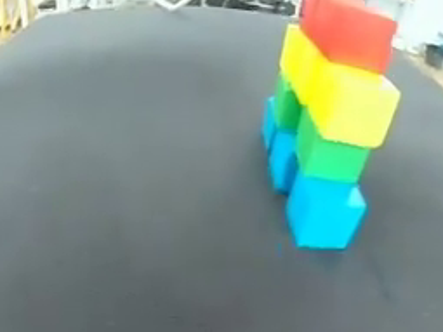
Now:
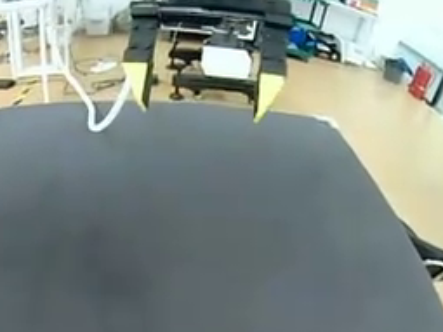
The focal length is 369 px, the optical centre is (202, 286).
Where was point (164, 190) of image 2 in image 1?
[247, 45]
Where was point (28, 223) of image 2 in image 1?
[122, 52]
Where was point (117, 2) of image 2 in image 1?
out of view
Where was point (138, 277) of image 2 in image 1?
[234, 78]
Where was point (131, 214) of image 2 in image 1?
[220, 52]
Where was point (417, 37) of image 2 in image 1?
out of view
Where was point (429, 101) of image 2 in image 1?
out of view
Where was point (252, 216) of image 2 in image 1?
hidden
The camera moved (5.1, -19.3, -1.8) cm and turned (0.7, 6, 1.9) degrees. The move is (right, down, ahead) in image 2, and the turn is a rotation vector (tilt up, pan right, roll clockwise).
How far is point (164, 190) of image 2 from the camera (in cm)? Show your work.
Same point in image 1: (247, 45)
Lens distortion: too large to triangulate
Depth by eye ≈ 42.1 cm
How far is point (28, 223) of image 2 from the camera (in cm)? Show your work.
Same point in image 1: (122, 52)
Lens distortion: too large to triangulate
Depth by eye ≈ 36.3 cm
